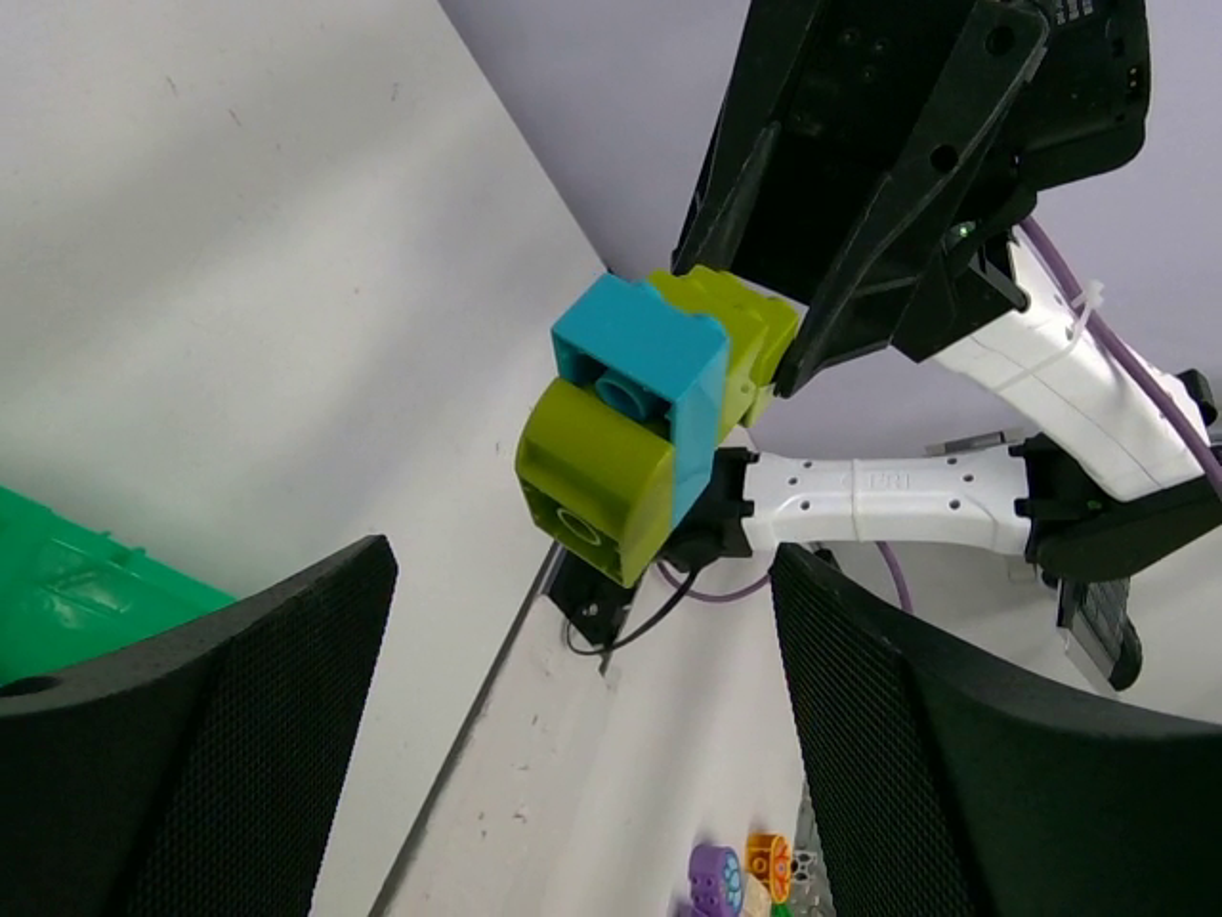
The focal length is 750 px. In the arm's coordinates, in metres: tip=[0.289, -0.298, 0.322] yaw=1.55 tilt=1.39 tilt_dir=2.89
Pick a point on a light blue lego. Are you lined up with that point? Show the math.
Light blue lego: pixel (652, 358)
Where the gripper would land, going straight down: (46, 667)
Error right in the picture ≈ -0.006 m, ignoring height (the point only appears right of the landing spot because of the viewpoint)
Error up in the picture ≈ 0.034 m
Picture right, in the arm's axes = (cos(yaw), sin(yaw)) = (cos(1.55), sin(1.55)) = (0.021, 1.000)
Picture up, in the arm's axes = (-sin(yaw), cos(yaw)) = (-1.000, 0.021)
Move = error right × picture right + error up × picture up = -0.006 × (0.021, 1.000) + 0.034 × (-1.000, 0.021) = (-0.034, -0.005) m
Goal = tip + move = (0.289, -0.298) + (-0.034, -0.005) = (0.255, -0.303) m
Length of the move = √((-0.034)² + (-0.005)²) = 0.034 m
Lined up (within 0.02 m)? 0.034 ≥ 0.02, so no
